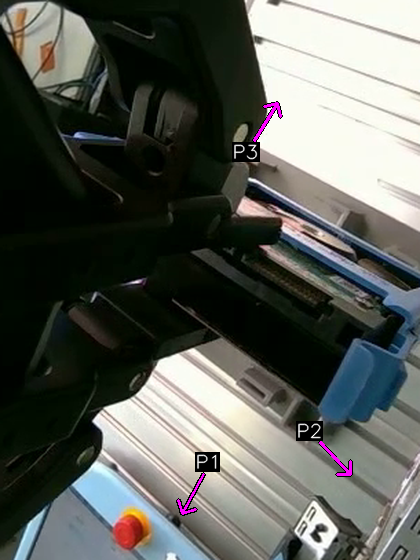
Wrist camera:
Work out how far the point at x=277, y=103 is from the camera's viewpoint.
roughly 0.519 m
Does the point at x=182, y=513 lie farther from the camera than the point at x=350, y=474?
yes
